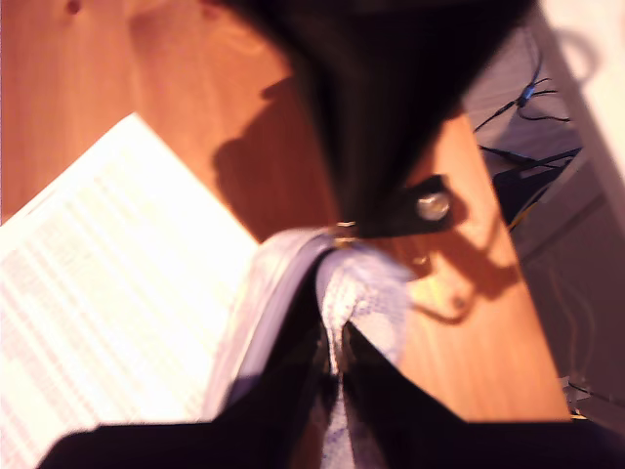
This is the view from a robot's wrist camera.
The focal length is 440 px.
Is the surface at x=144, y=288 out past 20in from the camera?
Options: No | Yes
No
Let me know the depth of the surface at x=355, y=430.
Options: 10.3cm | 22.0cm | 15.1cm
10.3cm
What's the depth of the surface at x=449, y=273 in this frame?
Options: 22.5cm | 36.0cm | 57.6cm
22.5cm
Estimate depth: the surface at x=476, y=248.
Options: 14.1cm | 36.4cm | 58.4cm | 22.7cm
22.7cm
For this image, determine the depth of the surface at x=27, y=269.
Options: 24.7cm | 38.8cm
24.7cm
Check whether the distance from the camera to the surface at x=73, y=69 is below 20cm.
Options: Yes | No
No
